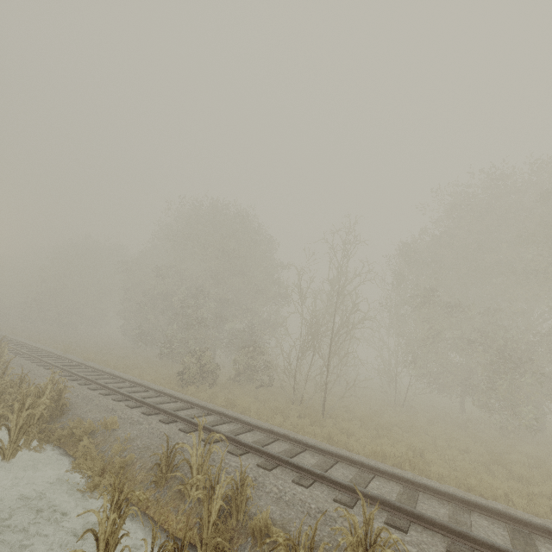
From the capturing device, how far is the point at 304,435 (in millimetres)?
10773

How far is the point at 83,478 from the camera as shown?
6.43m

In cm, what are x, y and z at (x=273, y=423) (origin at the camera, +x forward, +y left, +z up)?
(1091, 9, -582)

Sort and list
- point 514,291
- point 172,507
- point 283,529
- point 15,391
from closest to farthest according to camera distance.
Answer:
point 283,529 → point 172,507 → point 15,391 → point 514,291

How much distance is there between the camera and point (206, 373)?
18047 millimetres

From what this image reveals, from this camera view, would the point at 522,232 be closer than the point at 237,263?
Yes

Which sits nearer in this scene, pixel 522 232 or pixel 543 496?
pixel 543 496

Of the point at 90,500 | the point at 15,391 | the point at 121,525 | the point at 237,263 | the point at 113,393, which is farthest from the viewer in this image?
the point at 237,263

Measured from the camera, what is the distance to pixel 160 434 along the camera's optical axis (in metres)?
8.15

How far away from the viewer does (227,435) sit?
26.0ft

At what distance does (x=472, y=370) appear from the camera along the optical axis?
1731 centimetres

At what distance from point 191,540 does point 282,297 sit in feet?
69.8

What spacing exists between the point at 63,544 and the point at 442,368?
20.6 metres

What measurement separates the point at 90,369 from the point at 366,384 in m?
25.3

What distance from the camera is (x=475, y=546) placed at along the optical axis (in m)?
4.75

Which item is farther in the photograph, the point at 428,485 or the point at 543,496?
the point at 543,496

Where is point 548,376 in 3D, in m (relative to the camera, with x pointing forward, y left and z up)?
(15.54, -15.37, -5.66)

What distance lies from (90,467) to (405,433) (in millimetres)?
13175

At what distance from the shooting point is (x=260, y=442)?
8.14m
